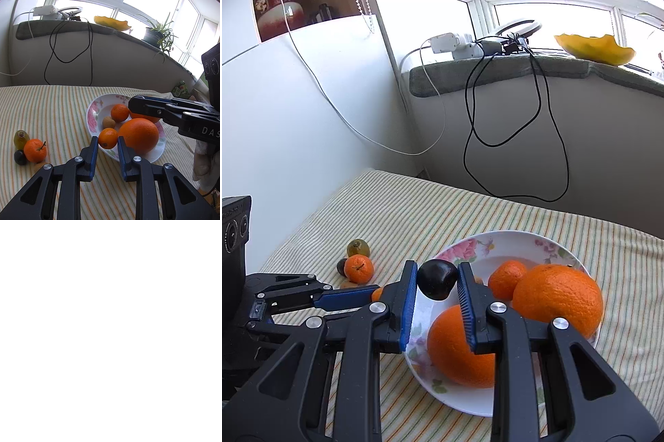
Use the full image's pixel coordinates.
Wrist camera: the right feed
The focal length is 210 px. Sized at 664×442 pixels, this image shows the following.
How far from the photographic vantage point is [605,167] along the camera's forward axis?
0.329m

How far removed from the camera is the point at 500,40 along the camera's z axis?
380 millimetres

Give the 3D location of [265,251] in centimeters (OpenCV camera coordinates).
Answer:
(-36.4, 6.6, 31.2)

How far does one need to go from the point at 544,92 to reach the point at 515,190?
0.261m

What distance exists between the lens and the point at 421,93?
0.450 m

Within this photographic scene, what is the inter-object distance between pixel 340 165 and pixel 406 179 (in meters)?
0.171

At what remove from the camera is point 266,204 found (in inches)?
11.78

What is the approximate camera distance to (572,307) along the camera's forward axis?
0.329 feet

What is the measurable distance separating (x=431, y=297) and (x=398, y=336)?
4.7 centimetres

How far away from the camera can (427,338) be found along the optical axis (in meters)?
0.141

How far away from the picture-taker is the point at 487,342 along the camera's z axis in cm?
6.6

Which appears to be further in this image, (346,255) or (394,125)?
(394,125)

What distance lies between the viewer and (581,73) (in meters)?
0.235

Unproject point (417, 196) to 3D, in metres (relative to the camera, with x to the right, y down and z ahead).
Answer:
(-0.043, -0.042, 0.351)

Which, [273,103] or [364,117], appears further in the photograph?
[364,117]

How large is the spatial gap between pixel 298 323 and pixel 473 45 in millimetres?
610

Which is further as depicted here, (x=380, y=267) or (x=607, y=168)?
(x=607, y=168)
